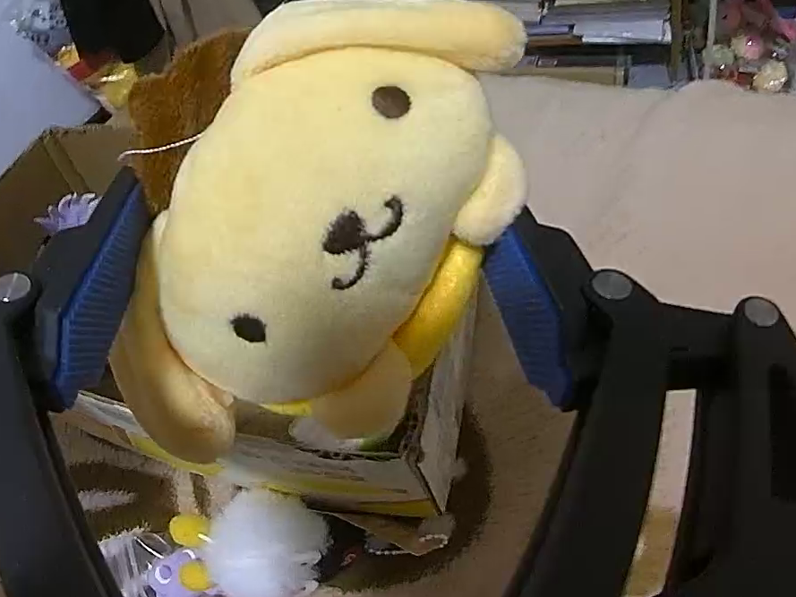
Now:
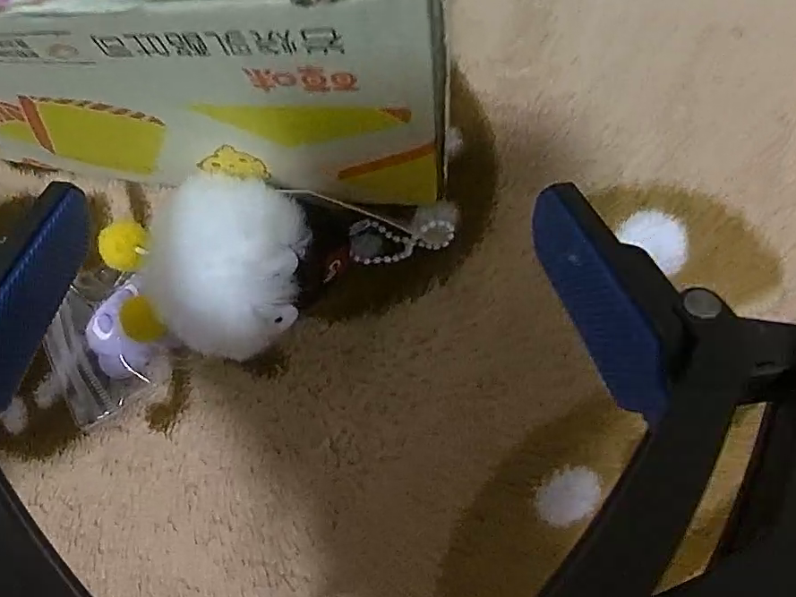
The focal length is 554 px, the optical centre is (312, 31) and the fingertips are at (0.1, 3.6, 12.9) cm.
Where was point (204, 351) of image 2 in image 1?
out of view
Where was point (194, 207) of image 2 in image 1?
[244, 519]
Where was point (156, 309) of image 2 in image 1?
[207, 571]
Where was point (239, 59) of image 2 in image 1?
[281, 463]
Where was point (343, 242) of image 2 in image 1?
[359, 540]
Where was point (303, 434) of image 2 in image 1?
out of view
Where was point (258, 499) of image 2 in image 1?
out of view
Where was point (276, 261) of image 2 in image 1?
[303, 556]
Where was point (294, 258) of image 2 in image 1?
[317, 554]
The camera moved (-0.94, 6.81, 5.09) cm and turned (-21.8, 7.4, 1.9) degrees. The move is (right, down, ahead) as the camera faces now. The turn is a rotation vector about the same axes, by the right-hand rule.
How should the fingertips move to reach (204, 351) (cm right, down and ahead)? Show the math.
Same point in image 1: out of view, so can't triangulate
Depth by eye ≈ 13.8 cm
Right of the camera ≈ -3.1 cm
Down from the camera ≈ 9.2 cm
From the fingertips = (right, down, depth) − fingertips = (-3.1, 9.2, 13.8) − (0.1, 3.6, 12.9) = (-3.2, 5.6, 0.9) cm
Between the fingers? no
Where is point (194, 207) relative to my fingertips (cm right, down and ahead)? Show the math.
Same point in image 1: (244, 519)
Lens distortion: too large to triangulate
Depth by eye ≈ 14.8 cm
Right of the camera ≈ -3.3 cm
Down from the camera ≈ 4.9 cm
From the fingertips = (right, down, depth) − fingertips = (-3.3, 4.9, 14.8) − (0.1, 3.6, 12.9) = (-3.4, 1.3, 1.9) cm
Between the fingers? maybe
